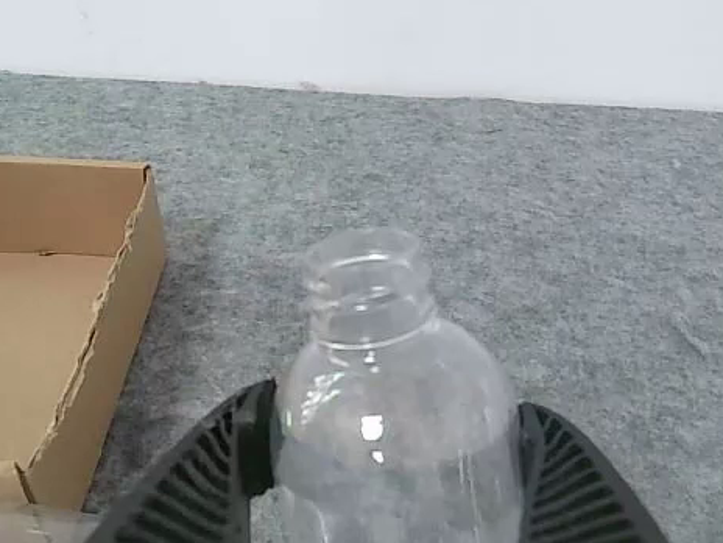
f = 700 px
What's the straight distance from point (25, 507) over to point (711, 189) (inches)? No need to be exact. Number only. 15
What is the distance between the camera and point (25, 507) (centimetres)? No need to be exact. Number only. 20
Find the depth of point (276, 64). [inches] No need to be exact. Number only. 18
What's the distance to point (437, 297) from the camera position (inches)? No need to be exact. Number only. 13
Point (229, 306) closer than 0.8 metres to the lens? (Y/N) Y
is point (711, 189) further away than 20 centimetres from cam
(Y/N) Y
